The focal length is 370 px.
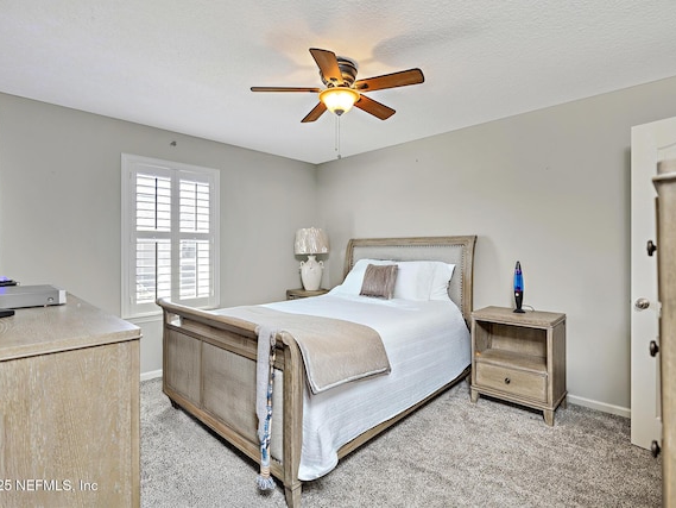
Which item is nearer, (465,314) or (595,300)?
(595,300)

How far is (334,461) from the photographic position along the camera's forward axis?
1857 millimetres

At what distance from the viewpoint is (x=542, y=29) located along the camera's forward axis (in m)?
1.98

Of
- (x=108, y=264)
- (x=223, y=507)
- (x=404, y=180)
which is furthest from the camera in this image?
(x=404, y=180)

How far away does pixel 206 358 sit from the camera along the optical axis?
2416 mm

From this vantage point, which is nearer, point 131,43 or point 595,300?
point 131,43

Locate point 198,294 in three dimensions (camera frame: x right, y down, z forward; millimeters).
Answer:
(-1503, 439, 4004)

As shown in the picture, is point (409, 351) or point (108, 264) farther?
point (108, 264)

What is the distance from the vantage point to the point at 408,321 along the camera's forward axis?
267cm

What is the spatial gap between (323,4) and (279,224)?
10.3 feet

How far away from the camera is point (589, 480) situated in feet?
6.42

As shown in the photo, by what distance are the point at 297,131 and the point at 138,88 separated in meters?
1.44

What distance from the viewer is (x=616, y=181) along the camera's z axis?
2.74m

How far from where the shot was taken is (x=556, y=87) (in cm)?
270

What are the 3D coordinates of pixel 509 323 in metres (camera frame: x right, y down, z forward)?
(1.32, 0.53, 2.78)

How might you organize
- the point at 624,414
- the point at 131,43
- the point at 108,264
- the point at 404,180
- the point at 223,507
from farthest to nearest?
the point at 404,180 > the point at 108,264 > the point at 624,414 > the point at 131,43 > the point at 223,507

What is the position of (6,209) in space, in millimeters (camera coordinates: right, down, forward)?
(-2574, -341, 2915)

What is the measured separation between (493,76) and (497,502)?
2605mm

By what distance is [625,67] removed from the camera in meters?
2.38

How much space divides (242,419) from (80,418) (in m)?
1.21

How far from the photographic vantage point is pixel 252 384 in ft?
6.72

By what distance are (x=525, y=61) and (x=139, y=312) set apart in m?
3.84

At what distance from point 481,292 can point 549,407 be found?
3.88 ft
